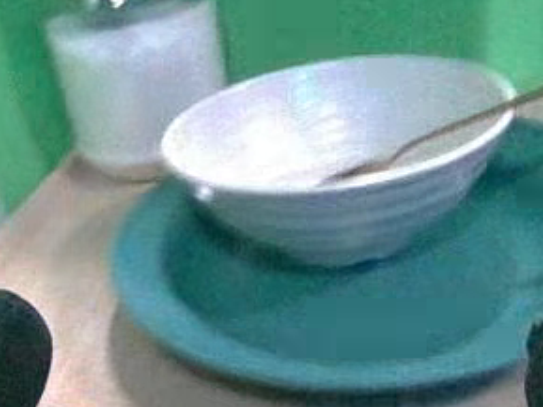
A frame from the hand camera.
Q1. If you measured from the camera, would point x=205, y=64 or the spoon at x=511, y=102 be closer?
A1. the spoon at x=511, y=102

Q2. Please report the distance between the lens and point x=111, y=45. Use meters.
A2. 0.466 meters, roughly.

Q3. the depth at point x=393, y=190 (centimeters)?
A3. The depth is 31.1 centimeters.

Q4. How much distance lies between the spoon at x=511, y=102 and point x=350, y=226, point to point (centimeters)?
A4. Around 9.0 centimeters, point to point.

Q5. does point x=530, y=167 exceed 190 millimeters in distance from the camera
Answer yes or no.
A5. yes

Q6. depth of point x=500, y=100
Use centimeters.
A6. Estimated at 36.0 centimeters.

